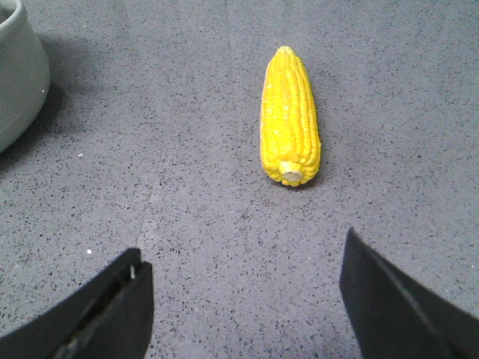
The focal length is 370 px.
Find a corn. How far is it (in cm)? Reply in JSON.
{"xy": [288, 129], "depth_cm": 30.0}
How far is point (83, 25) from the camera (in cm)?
50.6
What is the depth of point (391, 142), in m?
0.351
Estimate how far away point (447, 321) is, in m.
0.071
